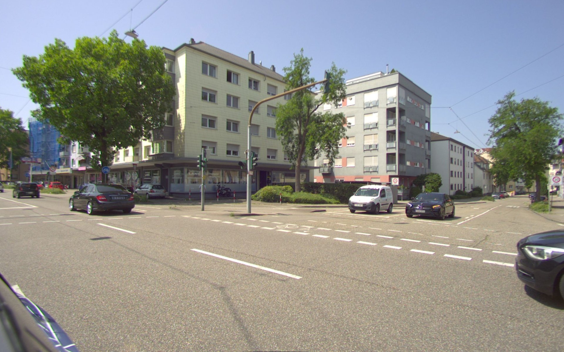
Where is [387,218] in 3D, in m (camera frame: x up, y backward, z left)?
(-2.51, -17.33, -6.49)

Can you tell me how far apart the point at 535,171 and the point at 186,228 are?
4200 centimetres

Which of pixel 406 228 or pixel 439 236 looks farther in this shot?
pixel 406 228

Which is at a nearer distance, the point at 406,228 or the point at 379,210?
the point at 406,228

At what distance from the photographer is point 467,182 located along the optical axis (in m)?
73.3

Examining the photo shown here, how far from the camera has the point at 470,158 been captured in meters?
76.1

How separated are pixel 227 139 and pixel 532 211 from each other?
1421 inches

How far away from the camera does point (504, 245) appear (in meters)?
8.81

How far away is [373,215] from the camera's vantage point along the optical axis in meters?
17.4

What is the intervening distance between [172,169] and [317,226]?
23905 mm

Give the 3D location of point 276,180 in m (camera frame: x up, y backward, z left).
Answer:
(-0.80, -40.98, 0.13)

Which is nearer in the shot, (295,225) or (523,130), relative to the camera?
(295,225)

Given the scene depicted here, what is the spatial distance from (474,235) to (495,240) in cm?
119

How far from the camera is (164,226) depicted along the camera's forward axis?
11518 millimetres

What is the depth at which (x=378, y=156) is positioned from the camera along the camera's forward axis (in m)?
49.4

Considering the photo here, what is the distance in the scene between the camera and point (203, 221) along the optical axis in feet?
42.0

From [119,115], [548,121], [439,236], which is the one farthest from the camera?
[548,121]

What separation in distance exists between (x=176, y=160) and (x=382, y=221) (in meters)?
22.9

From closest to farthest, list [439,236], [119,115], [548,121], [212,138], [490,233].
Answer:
[439,236]
[490,233]
[119,115]
[212,138]
[548,121]

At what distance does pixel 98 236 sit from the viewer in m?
9.08

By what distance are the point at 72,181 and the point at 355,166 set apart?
194ft

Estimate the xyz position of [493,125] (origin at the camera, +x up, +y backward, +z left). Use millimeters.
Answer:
(6333, -38516, -28360)

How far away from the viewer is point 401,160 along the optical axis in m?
49.8
